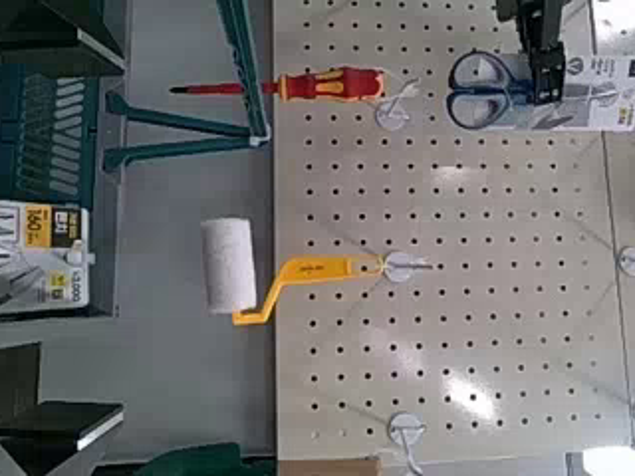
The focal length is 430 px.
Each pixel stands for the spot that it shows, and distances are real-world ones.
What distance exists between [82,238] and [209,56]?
31.4 cm

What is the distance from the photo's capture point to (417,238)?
48.1cm

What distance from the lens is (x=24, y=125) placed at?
33.5cm

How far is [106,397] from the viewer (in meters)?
0.481

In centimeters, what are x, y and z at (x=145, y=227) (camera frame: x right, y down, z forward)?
(-19.7, -1.2, 50.4)

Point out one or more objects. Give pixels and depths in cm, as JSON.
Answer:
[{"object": "scissors", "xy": [481, 80], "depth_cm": 42.0}, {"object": "crate", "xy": [24, 119], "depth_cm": 33.6}]

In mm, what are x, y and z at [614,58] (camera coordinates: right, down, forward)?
(301, -183, 419)

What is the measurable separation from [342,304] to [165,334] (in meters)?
0.202

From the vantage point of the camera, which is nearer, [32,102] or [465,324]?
[32,102]

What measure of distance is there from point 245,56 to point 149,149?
0.471 ft

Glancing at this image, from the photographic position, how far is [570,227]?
49.0 centimetres

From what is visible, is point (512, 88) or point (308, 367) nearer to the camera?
point (512, 88)

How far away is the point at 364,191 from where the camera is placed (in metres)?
0.486

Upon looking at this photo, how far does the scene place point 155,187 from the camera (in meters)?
0.509

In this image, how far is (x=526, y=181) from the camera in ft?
1.622

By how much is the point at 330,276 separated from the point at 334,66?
0.263m

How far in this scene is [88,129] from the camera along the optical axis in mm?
336

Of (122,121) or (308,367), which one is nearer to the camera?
(122,121)
